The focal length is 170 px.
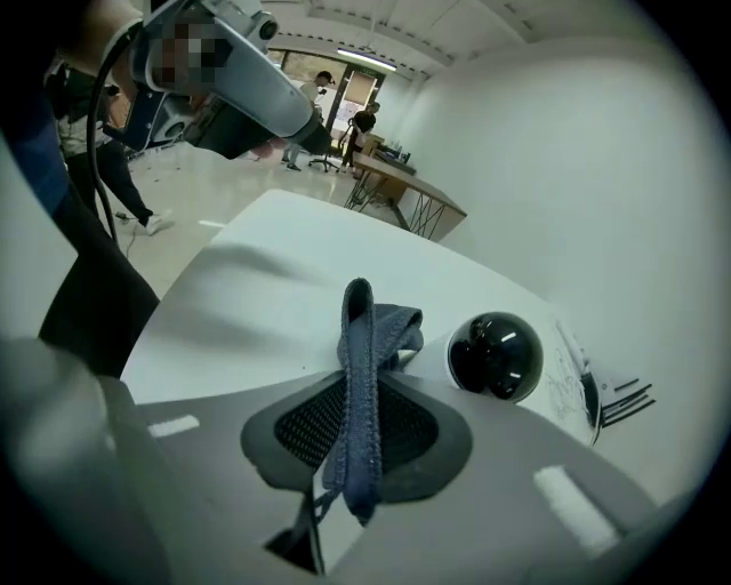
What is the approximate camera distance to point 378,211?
2477 mm

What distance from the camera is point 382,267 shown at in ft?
0.90

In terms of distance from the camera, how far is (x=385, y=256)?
29.9 cm

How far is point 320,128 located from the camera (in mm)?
115

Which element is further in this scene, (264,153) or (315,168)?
(315,168)

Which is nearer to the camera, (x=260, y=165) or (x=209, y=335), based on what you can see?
(x=209, y=335)

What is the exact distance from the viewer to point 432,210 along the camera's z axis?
5.400 ft

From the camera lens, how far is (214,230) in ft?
3.73

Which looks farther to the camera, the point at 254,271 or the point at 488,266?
the point at 488,266

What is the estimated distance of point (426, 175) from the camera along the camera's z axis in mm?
1915

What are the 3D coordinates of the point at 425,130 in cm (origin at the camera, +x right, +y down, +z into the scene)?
(96.1, -242.9, 205.7)

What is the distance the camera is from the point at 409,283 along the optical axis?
27.5 centimetres

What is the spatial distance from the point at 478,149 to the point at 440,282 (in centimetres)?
177.5

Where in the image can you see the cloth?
(362,343)

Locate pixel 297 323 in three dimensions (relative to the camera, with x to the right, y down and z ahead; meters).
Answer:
(-0.066, 0.037, 0.165)

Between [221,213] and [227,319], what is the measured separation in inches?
72.30

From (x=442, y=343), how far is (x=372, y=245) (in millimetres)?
229

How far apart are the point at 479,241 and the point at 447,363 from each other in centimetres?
139.1
